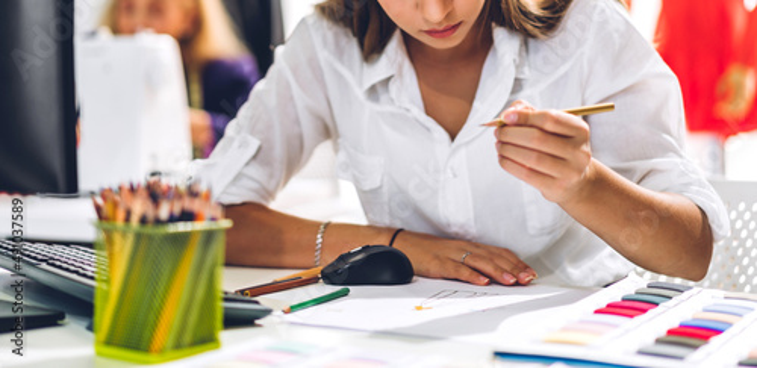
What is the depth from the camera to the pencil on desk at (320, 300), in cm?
71.5
